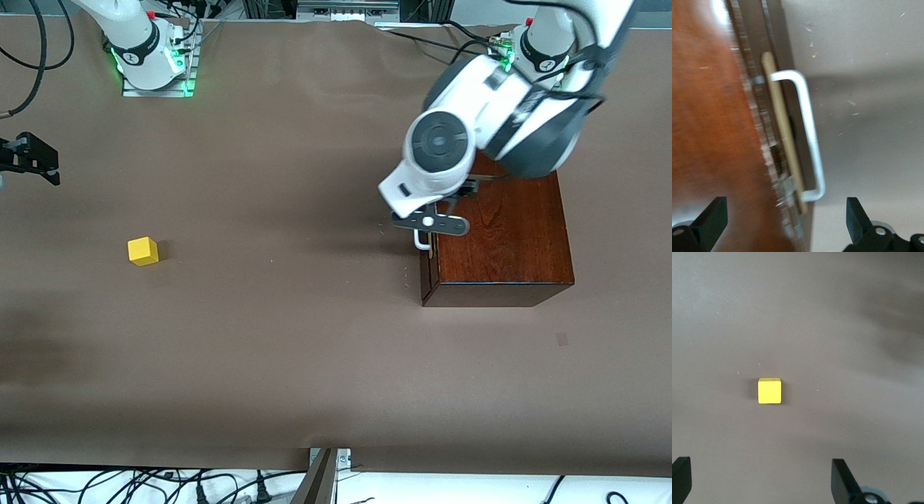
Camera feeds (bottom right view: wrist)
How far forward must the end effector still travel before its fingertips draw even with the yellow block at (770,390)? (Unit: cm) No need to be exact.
36 centimeters.
